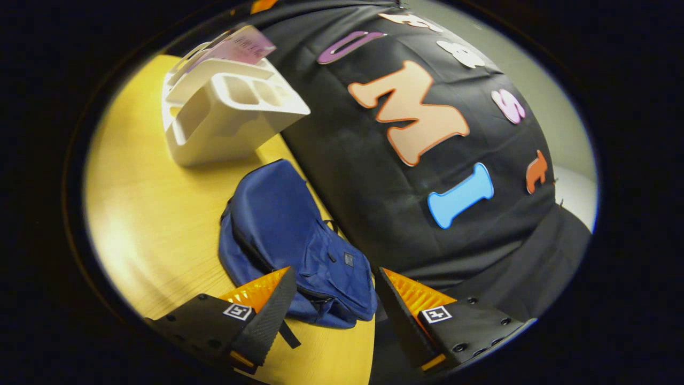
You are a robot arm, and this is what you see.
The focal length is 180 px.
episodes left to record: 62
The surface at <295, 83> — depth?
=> 51.9 cm.
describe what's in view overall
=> A fisheye view shows two gripper fingers with orange and black parts and square markers reaching in over a light wooden surface. A bag lies on the surface near a white compartmented holder. Beside them is dark fabric with large colourful cut-out letters on it.
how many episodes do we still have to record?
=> There are 62 episodes left to record.
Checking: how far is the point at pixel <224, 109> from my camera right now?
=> 14.1 cm.
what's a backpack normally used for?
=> carrying belongings on your back
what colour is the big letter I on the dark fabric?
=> light blue
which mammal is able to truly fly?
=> the bat
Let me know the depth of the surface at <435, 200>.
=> 53.0 cm.
